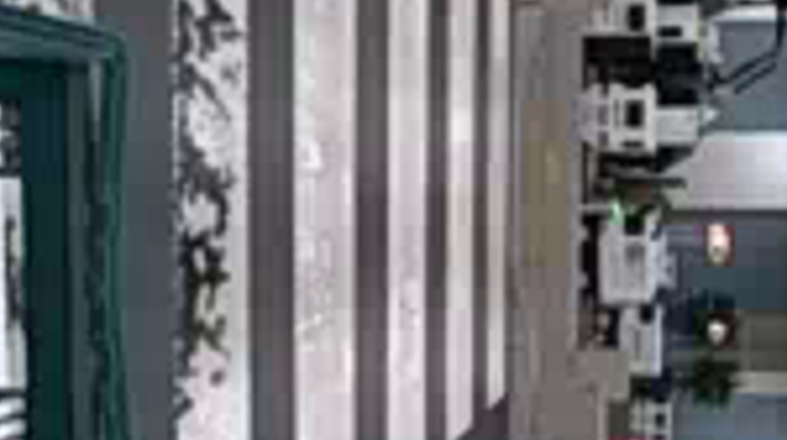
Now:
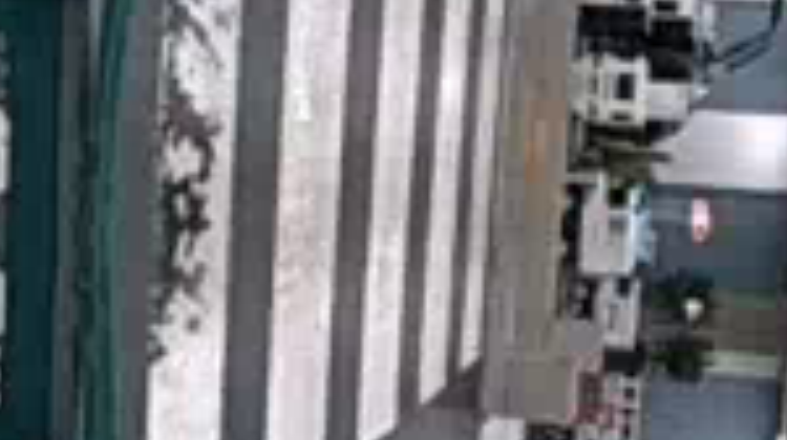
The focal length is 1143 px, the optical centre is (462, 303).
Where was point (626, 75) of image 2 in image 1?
[635, 103]
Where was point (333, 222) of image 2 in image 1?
[350, 268]
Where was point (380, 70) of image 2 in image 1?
[388, 115]
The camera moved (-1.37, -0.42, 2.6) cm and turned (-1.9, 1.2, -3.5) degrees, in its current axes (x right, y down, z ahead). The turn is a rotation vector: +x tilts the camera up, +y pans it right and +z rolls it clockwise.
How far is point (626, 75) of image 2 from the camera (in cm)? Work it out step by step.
In image 1: (635, 103)
Lens distortion: small
Corrected for the turn = (635, 103) rotated by (1.9, -1.2, 3.5) degrees = (625, 75)
Parallax in x = 625 - 626 = -1 px, too small to triangulate
Depth: about 910.1 cm
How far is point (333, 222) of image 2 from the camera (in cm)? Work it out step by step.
In image 1: (350, 268)
Lens distortion: small
Corrected for the turn = (350, 268) rotated by (1.9, -1.2, 3.5) degrees = (329, 222)
Parallax in x = 329 - 333 = -4 px, too small to triangulate
Depth: about 364.4 cm
